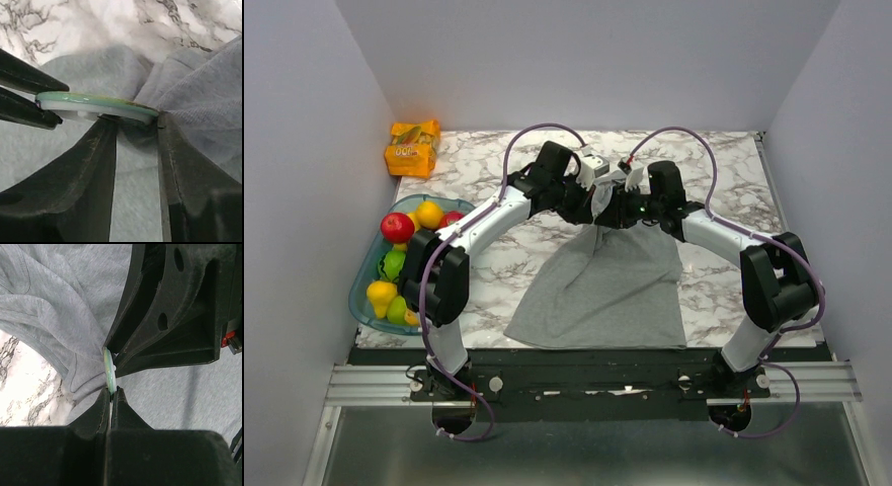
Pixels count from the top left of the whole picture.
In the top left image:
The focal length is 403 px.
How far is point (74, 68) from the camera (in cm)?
31.1
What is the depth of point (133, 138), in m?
0.15
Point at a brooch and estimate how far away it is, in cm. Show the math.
Position in the image: (97, 104)
Edge pixels: (37, 103), (159, 112)
Size in the image = sqrt((159 - 37)^2 + (112 - 103)^2) = 122 px
True size ≈ 4.1 cm
Depth = focal length * true size / size in the image = 403 * 4.1 / 122 = 13.5 cm
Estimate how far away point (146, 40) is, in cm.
28.9
